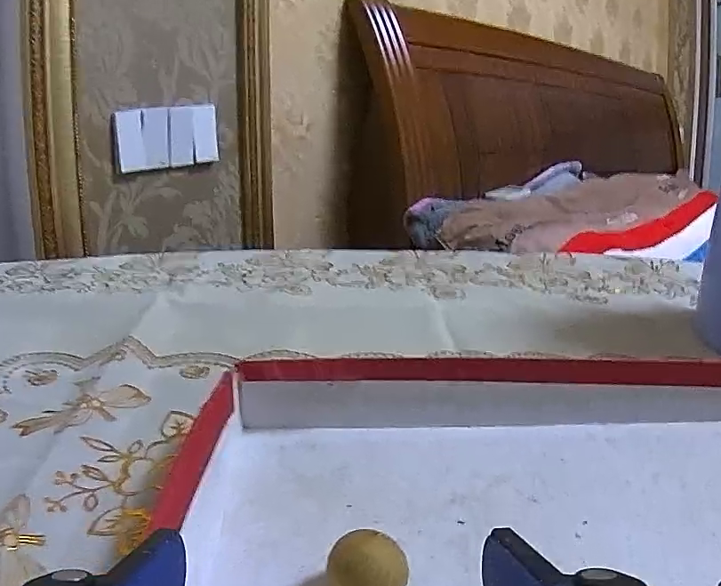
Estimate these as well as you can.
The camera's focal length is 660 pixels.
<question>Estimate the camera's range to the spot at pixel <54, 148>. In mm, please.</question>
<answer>About 816 millimetres.</answer>
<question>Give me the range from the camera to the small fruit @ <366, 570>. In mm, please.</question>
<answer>About 195 millimetres.</answer>
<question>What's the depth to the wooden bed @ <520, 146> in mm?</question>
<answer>About 1569 millimetres.</answer>
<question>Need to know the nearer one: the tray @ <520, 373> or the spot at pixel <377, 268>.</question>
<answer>The tray @ <520, 373>.</answer>
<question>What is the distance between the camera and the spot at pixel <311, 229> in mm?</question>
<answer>About 1260 millimetres.</answer>
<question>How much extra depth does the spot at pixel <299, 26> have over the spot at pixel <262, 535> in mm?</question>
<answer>About 916 millimetres.</answer>
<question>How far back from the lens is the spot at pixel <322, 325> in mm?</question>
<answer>About 456 millimetres.</answer>
